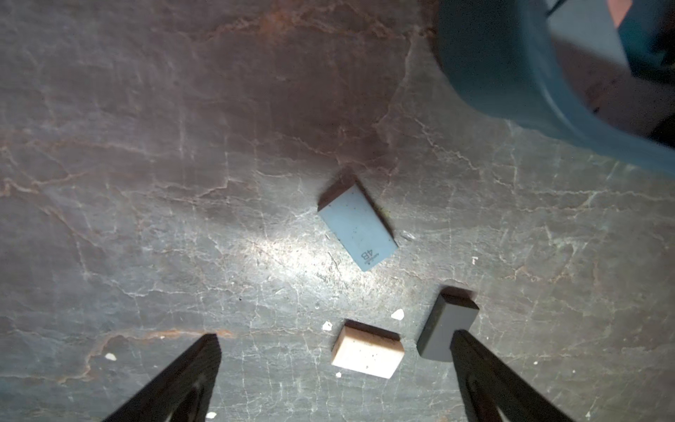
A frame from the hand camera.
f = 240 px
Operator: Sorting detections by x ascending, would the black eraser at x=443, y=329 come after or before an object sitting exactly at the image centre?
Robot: after
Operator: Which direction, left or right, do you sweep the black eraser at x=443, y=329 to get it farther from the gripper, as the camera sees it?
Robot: right
